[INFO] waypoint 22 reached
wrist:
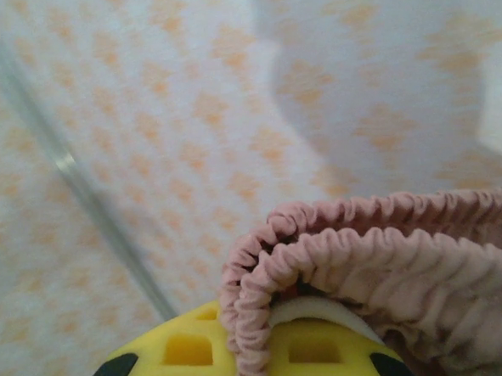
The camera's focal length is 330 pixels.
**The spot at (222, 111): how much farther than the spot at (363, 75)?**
11.7cm

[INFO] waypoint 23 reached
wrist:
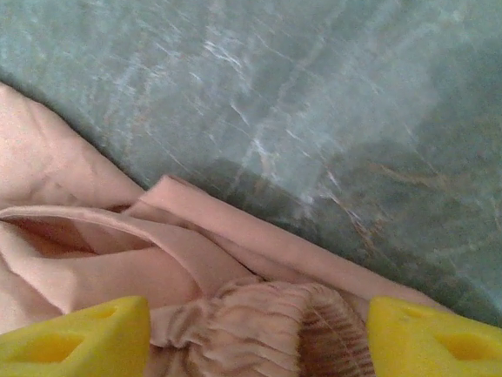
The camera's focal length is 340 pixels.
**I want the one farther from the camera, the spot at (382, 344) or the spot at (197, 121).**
the spot at (197, 121)

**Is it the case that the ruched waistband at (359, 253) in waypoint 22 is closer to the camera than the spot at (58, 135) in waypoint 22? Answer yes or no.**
yes

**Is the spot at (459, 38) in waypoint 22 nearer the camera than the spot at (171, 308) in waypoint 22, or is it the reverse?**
the spot at (459, 38) in waypoint 22

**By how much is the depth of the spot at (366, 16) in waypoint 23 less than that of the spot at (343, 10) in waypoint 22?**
19.5cm

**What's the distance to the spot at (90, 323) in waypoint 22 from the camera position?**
74.8cm

